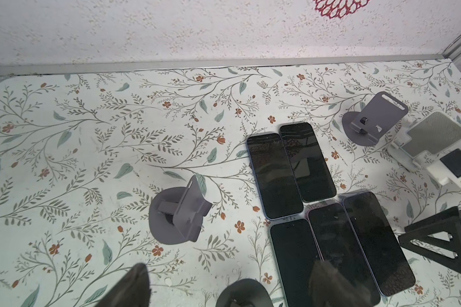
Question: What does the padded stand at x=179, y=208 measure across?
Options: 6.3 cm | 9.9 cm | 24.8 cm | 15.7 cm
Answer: 9.9 cm

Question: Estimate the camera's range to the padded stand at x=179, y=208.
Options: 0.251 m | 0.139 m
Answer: 0.251 m

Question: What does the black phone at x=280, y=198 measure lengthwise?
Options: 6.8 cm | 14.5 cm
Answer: 14.5 cm

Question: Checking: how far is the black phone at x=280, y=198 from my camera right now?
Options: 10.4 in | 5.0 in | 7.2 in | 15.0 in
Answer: 15.0 in

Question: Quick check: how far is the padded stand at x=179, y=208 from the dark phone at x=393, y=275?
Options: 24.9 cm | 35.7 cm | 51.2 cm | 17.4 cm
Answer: 35.7 cm

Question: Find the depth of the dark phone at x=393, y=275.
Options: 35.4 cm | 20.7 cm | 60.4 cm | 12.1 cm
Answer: 35.4 cm

